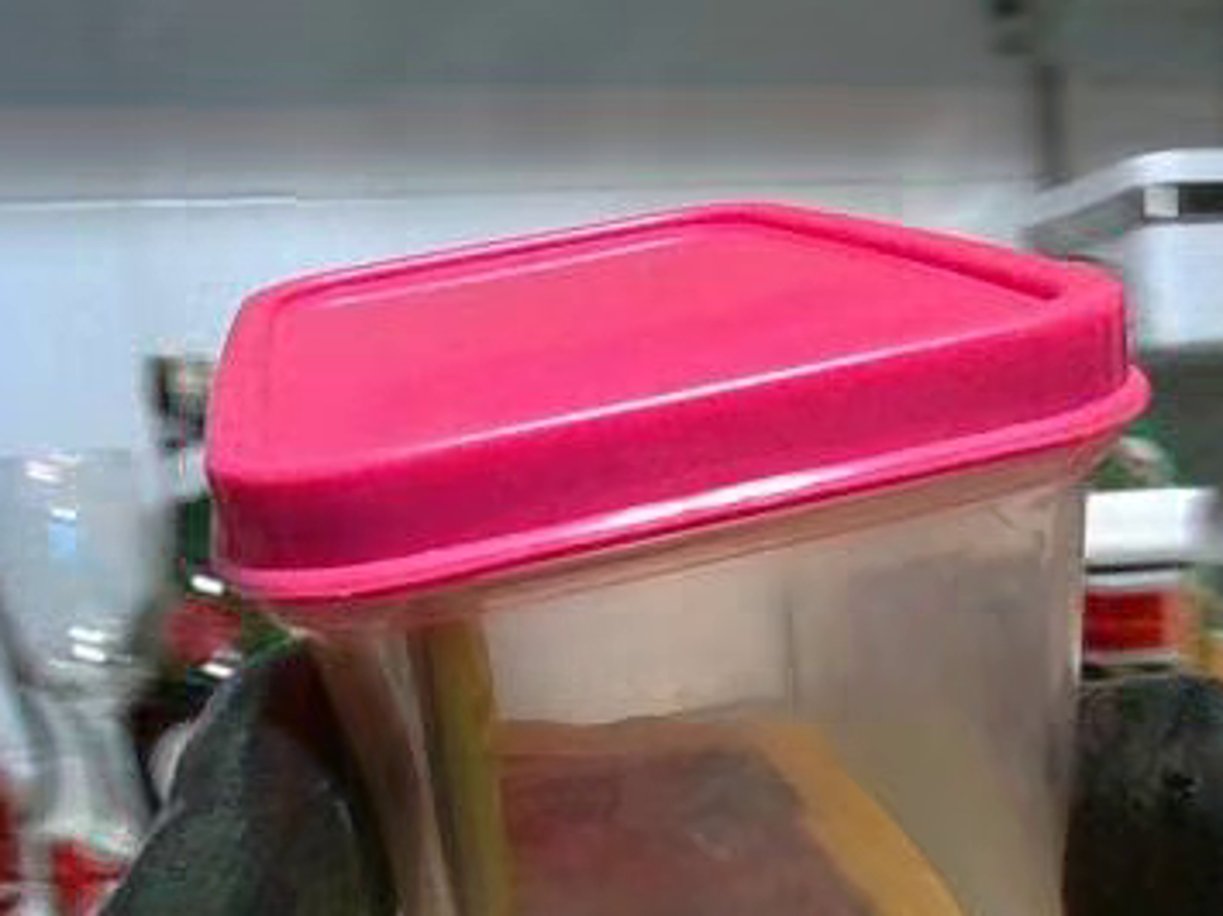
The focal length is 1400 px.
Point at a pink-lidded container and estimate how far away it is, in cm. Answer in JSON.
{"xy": [663, 528], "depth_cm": 7.7}
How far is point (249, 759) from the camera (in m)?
0.08
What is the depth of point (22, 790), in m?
0.61
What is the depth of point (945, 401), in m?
0.08
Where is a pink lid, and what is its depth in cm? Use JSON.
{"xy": [532, 401], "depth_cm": 7.9}
